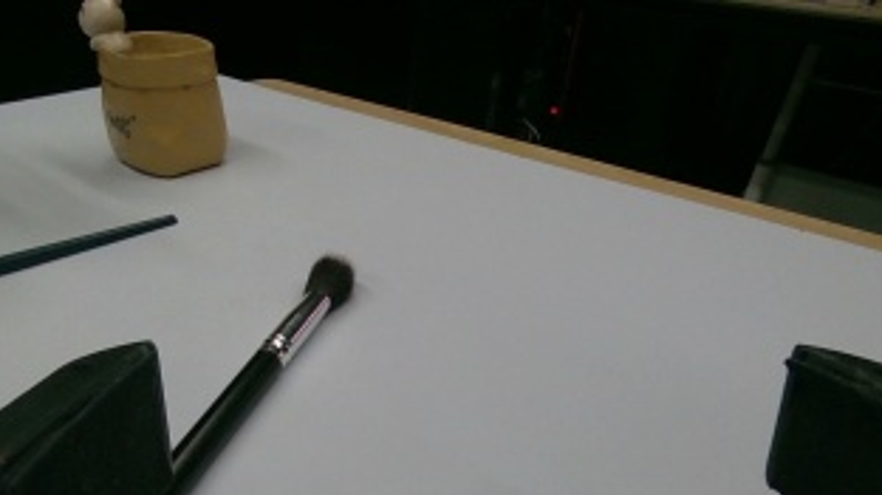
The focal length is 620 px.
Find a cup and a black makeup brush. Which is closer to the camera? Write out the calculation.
Cup: pixel (159, 94), depth ≈ 38.0 cm
Black makeup brush: pixel (332, 275), depth ≈ 27.7 cm
Depths: 27.7 < 38.0
Closer to the camera: black makeup brush
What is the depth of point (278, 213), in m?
0.369
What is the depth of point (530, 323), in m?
0.281
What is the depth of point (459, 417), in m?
0.226
